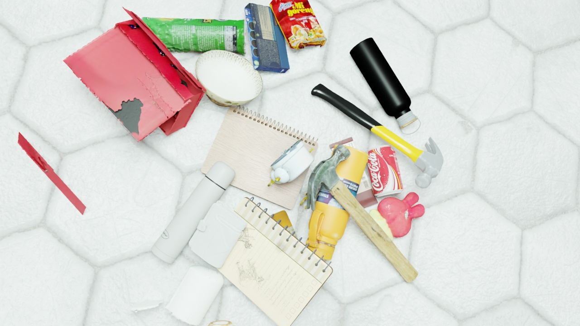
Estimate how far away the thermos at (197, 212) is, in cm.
83.9
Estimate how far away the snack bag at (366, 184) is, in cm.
91.6
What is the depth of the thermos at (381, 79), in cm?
93.3
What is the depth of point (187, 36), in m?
0.865
